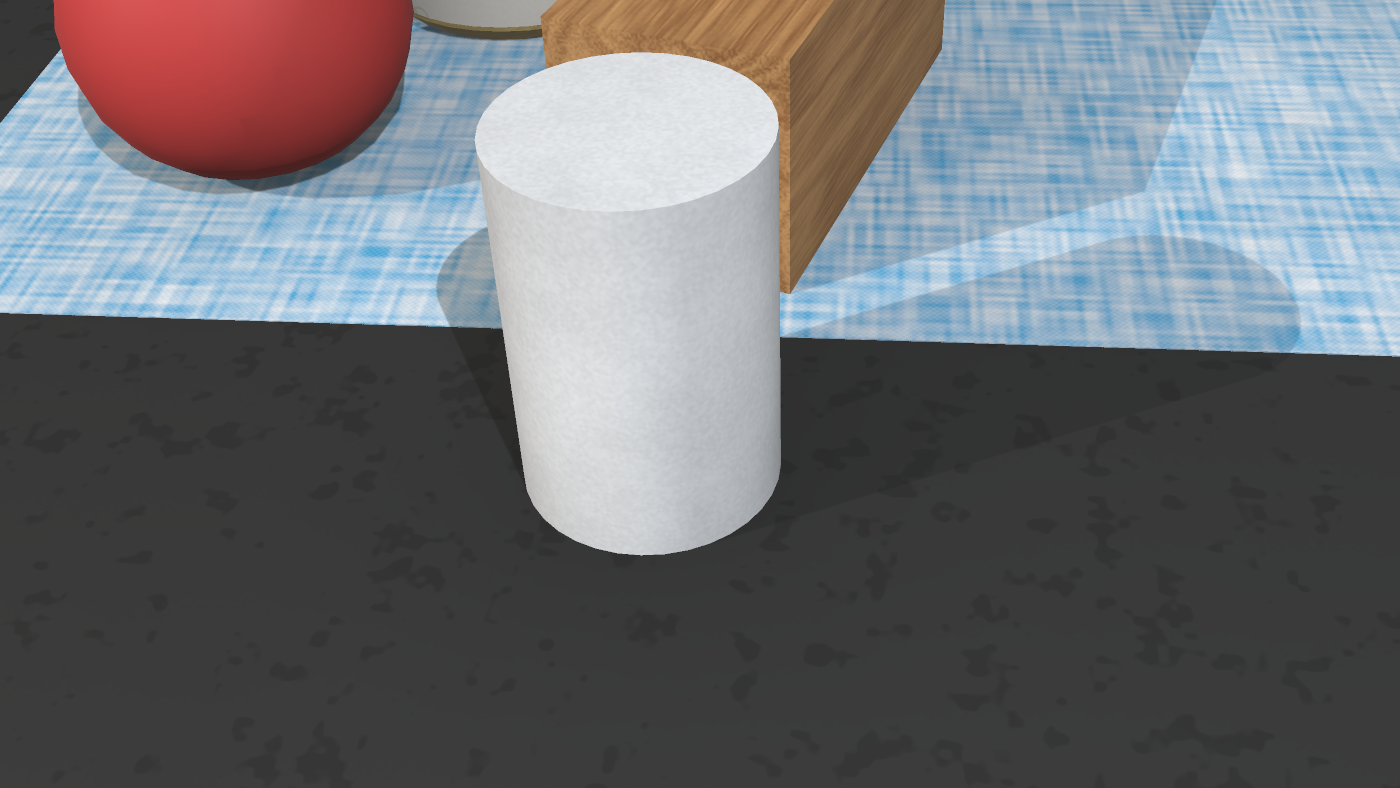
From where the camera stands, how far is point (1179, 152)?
0.986ft

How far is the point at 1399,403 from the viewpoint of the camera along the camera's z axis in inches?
9.65

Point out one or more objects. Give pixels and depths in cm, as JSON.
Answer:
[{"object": "cylinder", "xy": [639, 294], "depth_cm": 19.7}]

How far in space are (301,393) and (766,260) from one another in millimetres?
89

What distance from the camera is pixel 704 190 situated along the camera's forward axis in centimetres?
19.2

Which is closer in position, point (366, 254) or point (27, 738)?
point (27, 738)

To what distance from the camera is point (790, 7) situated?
0.255 m

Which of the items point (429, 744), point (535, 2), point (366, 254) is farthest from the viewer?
point (535, 2)

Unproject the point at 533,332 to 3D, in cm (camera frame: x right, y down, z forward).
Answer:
(-2.1, -0.8, 20.7)

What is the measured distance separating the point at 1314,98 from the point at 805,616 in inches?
6.60

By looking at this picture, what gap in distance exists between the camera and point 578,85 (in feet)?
0.696

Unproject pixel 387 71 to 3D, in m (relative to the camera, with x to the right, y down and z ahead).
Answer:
(-0.056, -0.058, 0.290)

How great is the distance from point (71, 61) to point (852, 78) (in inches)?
5.34

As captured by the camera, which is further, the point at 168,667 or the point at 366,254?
the point at 366,254

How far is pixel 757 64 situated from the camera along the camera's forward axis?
9.67 inches

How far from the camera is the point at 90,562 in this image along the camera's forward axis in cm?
23.0

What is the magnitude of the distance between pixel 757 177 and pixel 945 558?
63 mm

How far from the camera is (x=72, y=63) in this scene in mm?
280
